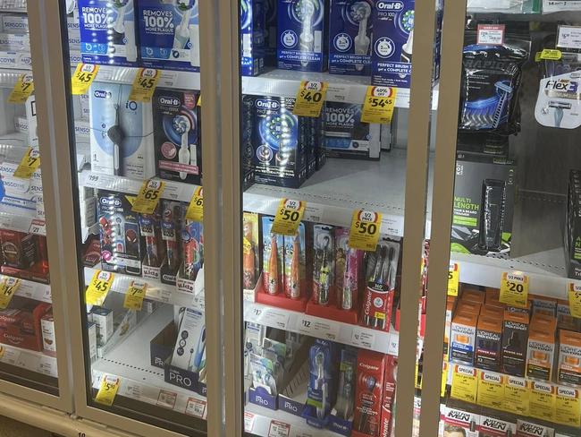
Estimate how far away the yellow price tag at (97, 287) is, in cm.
220.9
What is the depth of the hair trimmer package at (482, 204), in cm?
181.1
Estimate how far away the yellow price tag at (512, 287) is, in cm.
173.3
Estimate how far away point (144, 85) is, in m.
1.945
